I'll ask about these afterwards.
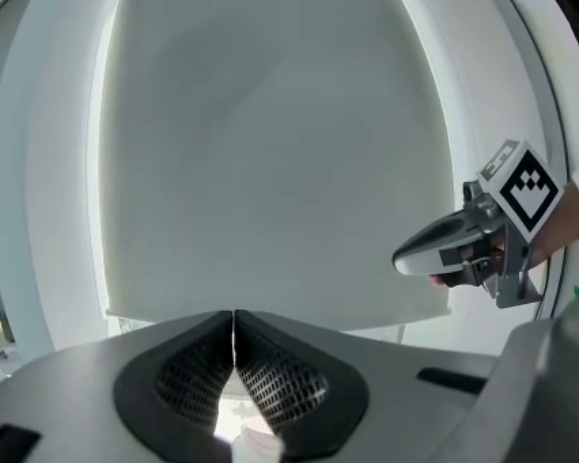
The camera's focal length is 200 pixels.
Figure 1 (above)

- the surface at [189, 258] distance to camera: 35.0 cm.
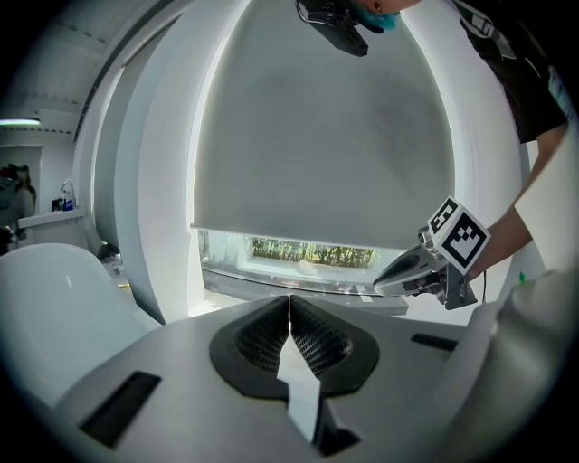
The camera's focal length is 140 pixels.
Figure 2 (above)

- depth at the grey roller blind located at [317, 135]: 28.0 cm.
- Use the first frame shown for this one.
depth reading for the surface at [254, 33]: 31.6 cm.
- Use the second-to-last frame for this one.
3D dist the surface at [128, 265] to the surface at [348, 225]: 44.7 cm.
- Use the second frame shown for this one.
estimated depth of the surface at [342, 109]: 26.1 cm.
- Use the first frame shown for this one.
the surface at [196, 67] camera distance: 31.3 cm.
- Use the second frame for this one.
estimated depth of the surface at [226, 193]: 32.1 cm.
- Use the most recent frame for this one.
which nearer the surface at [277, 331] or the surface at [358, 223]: The surface at [277, 331].
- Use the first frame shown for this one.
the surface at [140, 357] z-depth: 5.5 cm.
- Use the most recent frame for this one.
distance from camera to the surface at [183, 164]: 33.2 cm.
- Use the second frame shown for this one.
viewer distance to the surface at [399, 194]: 27.3 cm.
